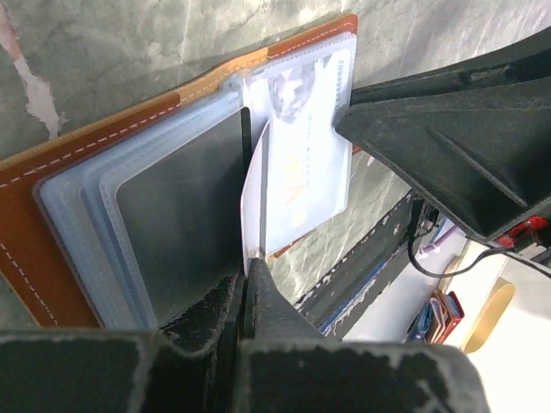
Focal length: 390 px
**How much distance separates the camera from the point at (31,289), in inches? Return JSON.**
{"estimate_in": 3.9}

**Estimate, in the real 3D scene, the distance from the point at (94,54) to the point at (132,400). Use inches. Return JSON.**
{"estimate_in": 3.4}

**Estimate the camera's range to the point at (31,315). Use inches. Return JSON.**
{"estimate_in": 4.1}

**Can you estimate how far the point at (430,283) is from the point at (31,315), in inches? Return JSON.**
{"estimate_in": 26.1}

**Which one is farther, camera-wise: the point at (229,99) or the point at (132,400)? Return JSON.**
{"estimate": "point at (229,99)"}

